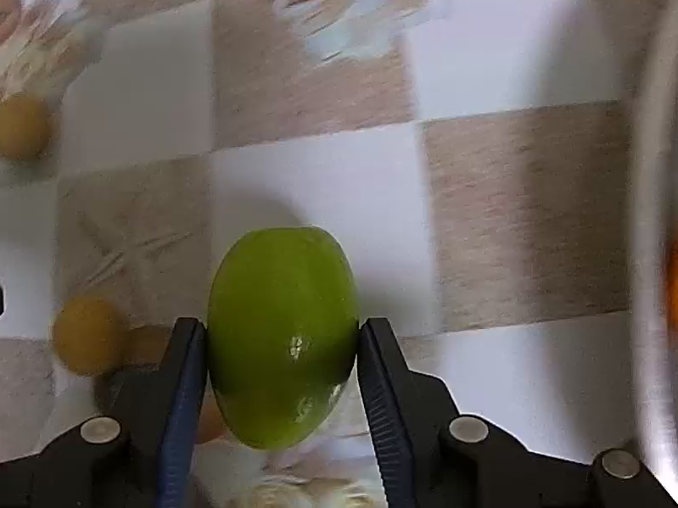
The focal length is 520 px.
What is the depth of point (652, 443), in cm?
8.2
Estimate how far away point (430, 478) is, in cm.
6.8
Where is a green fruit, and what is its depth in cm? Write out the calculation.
Position in the image: (281, 299)
Opposite edges: (208, 340), (356, 337)
Apparent size = √((356 - 208)² + (340 - 337)²) = 148 px
Real size ≈ 3.1 cm
Distance from the camera = focal length × real size / apparent size = 520 × 3.1 / 148 = 10.9 cm
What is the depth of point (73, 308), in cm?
15.1
